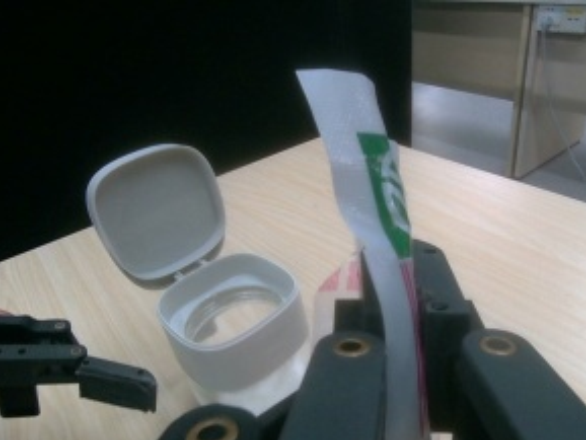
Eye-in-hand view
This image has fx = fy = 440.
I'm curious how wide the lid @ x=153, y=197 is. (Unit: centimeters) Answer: 7.3
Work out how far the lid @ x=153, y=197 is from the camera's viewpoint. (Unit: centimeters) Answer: 25.7
